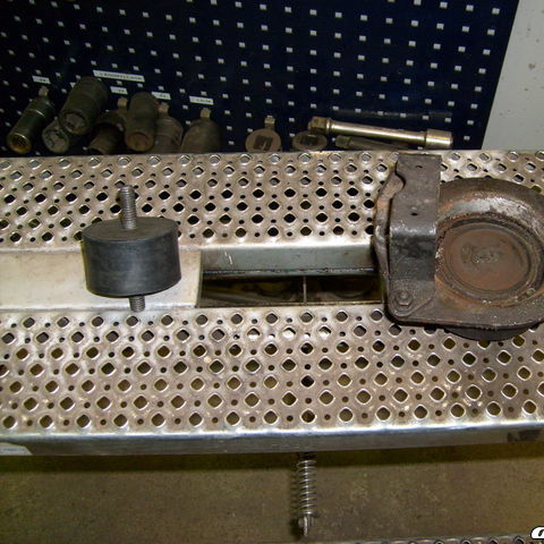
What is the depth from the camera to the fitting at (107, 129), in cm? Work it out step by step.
Edge pixels: (124, 97), (102, 155)
Real size across the view ~ 10.8 cm
Size in pixels = sqrt((124 - 102)**2 + (155 - 97)**2) = 62 px
Focal length ~ 730 px
Depth = focal length * real size / size in pixels = 730 * 10.8 / 62 = 127.2 cm
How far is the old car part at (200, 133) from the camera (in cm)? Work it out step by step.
Edge pixels: (203, 108), (203, 153)
Real size across the view ~ 7.9 cm
Size in pixels = 153 - 108 = 45 px
Depth = focal length * real size / size in pixels = 730 * 7.9 / 45 = 128.2 cm
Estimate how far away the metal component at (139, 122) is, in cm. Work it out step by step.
Edge pixels: (145, 92), (136, 152)
Real size across the view ~ 10.4 cm
Size in pixels = sqrt((145 - 136)**2 + (152 - 92)**2) = 61 px
Depth = focal length * real size / size in pixels = 730 * 10.4 / 61 = 124.5 cm
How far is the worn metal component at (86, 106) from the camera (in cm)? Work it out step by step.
Edge pixels: (98, 79), (68, 132)
Real size across the view ~ 10.6 cm
Size in pixels = sqrt((98 - 68)**2 + (132 - 79)**2) = 61 px
Depth = focal length * real size / size in pixels = 730 * 10.6 / 61 = 126.9 cm
